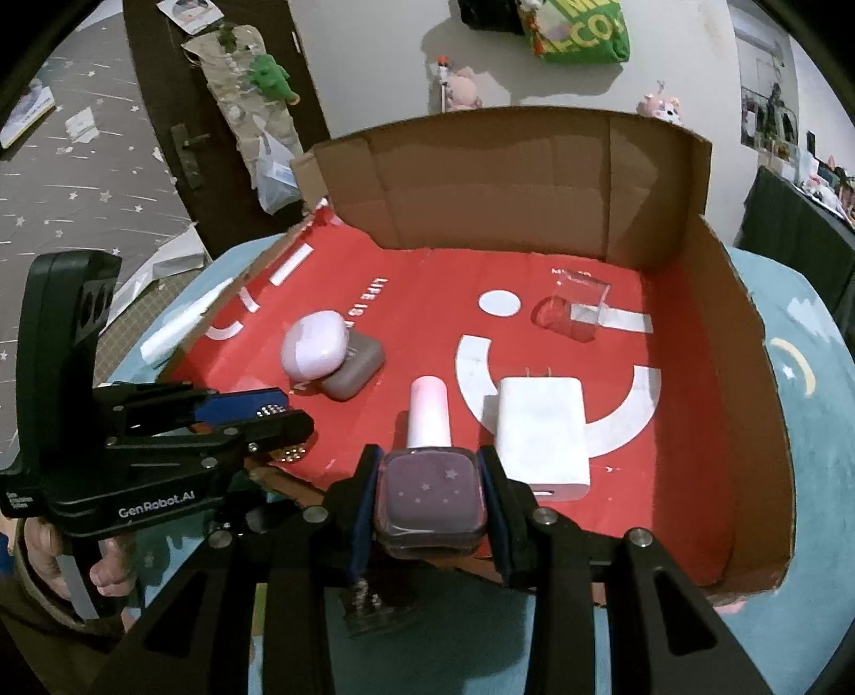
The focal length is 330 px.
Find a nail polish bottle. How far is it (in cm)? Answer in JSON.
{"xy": [430, 494], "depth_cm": 9.5}
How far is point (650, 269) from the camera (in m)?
0.23
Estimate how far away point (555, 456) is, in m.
0.13
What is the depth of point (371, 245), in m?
0.34
